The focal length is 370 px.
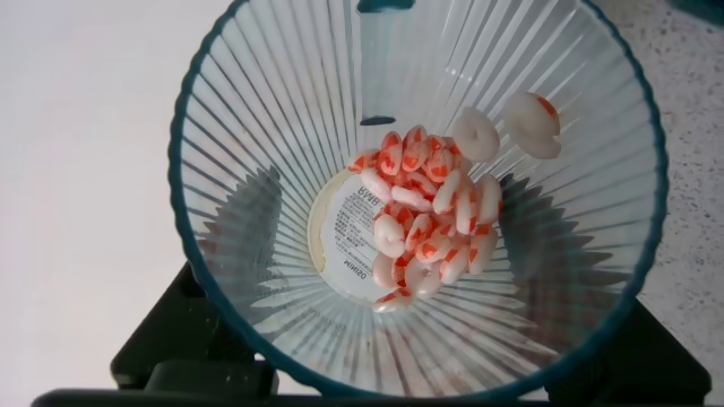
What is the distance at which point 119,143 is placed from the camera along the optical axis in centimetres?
30.7

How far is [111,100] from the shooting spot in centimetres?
30.3

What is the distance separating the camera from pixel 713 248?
237 mm

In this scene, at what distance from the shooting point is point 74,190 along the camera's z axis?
0.317 metres

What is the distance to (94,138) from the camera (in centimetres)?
30.9

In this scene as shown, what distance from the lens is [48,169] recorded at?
0.318m

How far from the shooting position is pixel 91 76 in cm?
30.3

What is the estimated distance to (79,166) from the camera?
1.031 ft

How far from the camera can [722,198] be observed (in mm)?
221
